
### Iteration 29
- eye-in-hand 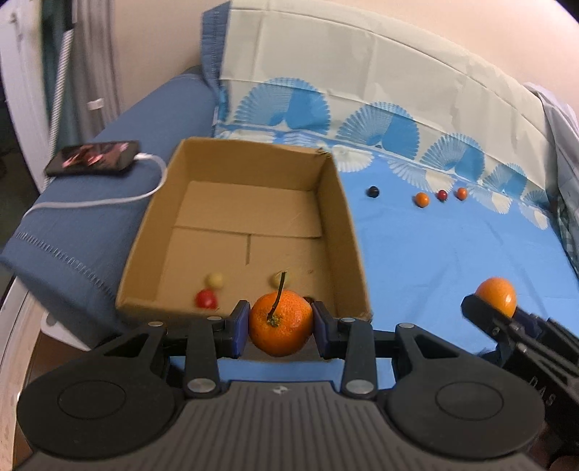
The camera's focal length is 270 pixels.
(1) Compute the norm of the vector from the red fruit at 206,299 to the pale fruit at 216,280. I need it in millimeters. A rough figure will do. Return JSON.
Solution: {"result_mm": 38}
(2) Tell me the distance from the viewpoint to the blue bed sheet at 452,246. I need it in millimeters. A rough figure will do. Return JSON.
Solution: {"result_mm": 558}
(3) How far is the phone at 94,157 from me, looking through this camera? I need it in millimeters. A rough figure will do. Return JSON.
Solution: {"result_mm": 320}

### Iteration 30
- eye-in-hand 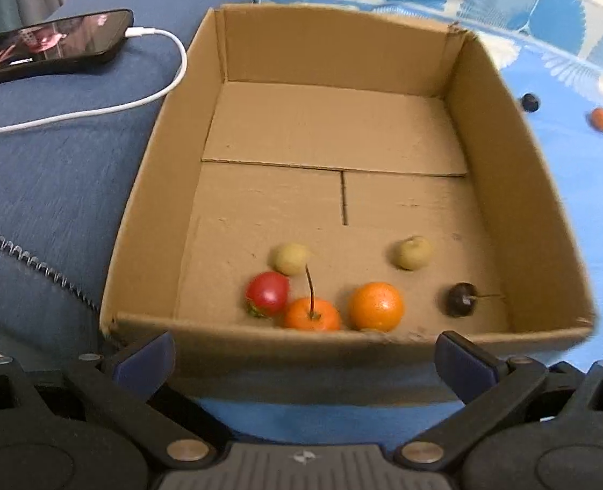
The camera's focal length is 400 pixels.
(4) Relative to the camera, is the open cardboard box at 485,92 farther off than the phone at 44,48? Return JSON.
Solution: {"result": true}
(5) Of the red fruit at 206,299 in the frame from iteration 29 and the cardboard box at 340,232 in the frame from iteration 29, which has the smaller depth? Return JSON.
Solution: {"result": "red fruit"}

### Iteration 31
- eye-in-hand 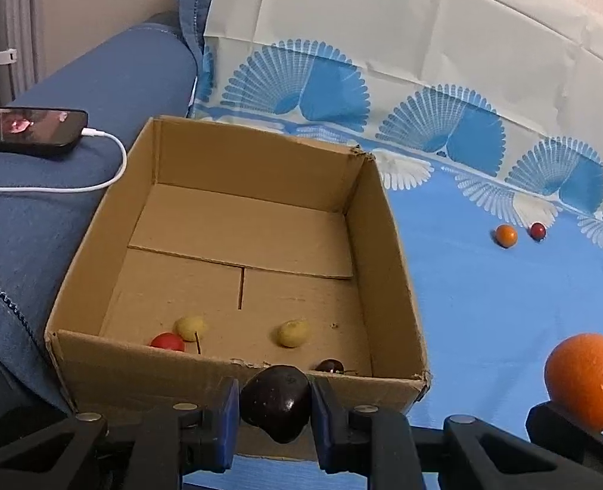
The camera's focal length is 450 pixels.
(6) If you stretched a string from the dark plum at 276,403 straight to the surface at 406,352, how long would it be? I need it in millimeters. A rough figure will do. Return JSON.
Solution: {"result_mm": 254}
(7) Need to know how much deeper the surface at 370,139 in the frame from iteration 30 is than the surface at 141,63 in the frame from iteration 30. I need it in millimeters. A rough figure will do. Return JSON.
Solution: {"result_mm": 130}

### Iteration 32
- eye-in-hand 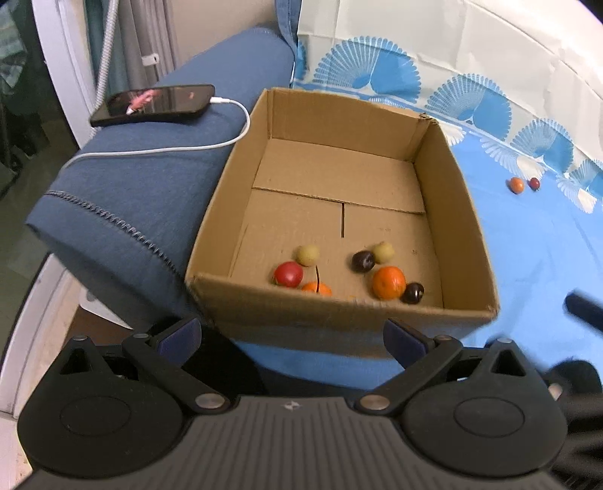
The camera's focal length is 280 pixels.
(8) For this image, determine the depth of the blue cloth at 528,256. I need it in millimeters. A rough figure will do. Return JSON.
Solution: {"result_mm": 399}
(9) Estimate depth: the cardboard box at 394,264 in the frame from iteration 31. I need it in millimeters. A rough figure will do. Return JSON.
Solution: {"result_mm": 420}
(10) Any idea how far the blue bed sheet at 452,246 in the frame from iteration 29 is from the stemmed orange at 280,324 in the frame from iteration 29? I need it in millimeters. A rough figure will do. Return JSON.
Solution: {"result_mm": 599}
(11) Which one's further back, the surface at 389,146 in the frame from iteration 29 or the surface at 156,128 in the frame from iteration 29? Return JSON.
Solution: {"result": "surface at 389,146 in the frame from iteration 29"}
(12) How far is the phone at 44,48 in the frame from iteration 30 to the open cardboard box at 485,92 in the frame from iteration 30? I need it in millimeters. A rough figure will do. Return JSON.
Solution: {"result_mm": 399}
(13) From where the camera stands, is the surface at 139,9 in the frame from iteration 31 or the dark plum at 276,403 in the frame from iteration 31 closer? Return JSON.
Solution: {"result": "dark plum at 276,403 in the frame from iteration 31"}
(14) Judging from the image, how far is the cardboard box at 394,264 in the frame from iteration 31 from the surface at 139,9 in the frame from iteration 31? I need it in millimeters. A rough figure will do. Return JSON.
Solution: {"result_mm": 875}
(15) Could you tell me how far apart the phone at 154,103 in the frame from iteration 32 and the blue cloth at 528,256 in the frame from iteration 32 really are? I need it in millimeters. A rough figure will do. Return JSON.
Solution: {"result_mm": 657}
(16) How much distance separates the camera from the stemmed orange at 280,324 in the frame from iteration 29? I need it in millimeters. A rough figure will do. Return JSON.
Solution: {"result_mm": 125}
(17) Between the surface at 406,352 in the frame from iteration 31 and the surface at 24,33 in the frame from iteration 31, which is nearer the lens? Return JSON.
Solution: {"result": "surface at 406,352 in the frame from iteration 31"}
